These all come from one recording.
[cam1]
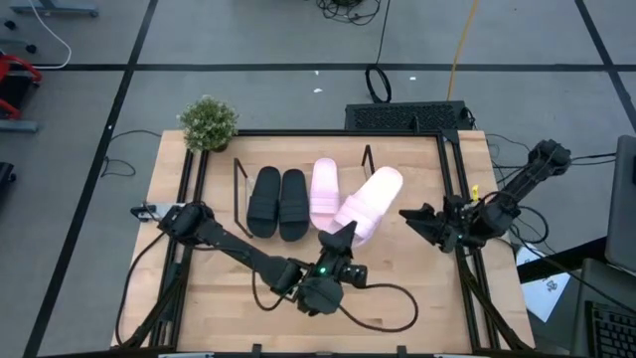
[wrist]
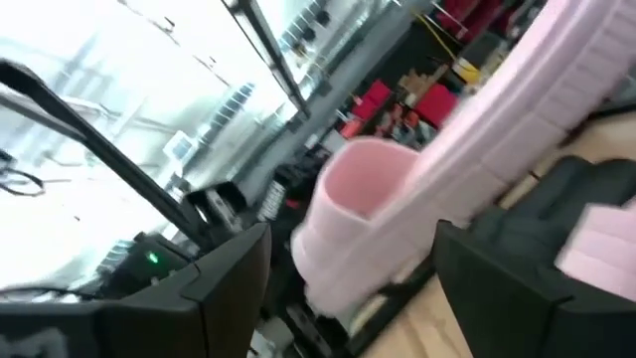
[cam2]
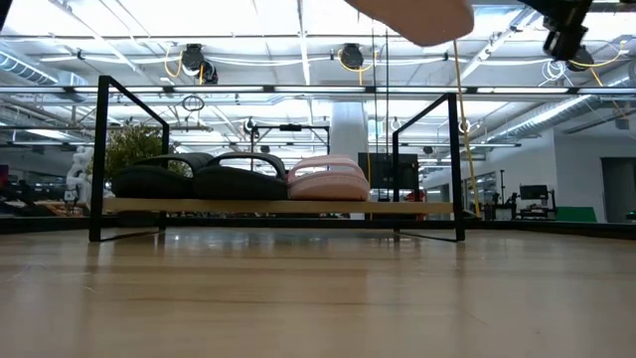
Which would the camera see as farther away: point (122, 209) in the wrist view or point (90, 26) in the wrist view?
Point (122, 209) in the wrist view, it's more distant.
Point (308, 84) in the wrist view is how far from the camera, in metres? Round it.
About 4.8 m.
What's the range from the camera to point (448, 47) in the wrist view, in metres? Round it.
Approximately 4.4 m.
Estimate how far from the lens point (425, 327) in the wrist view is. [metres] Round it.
Looks like 0.6 m.
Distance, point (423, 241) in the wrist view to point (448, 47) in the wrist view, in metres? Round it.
~5.0 m
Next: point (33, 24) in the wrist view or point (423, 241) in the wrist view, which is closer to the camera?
Should be point (423, 241) in the wrist view.
